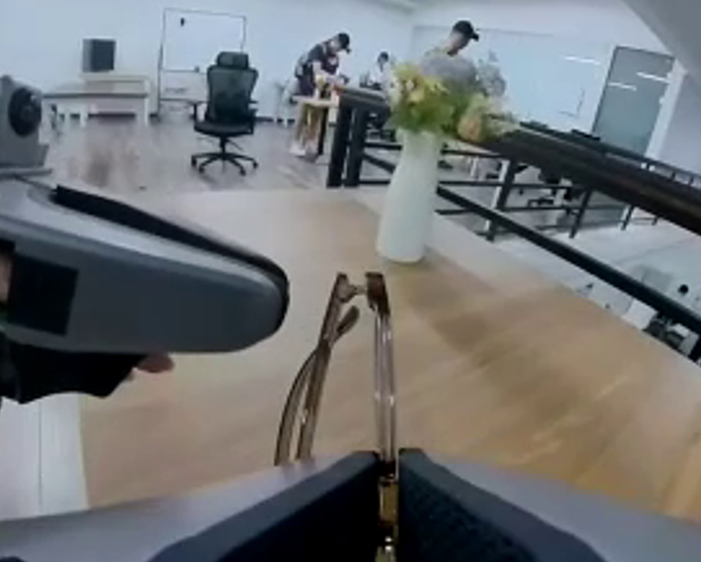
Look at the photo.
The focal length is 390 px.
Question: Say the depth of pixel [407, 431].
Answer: 366 millimeters.

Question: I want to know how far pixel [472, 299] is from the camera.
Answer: 610 millimeters.

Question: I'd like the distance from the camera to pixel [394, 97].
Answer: 582 millimeters.

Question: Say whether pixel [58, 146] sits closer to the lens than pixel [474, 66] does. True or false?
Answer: False.

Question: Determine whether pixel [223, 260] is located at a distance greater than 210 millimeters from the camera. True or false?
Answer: False.

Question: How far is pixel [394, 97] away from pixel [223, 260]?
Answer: 558 millimeters.

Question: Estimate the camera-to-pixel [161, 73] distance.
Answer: 4903 millimeters.

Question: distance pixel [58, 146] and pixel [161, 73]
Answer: 1887 millimeters.

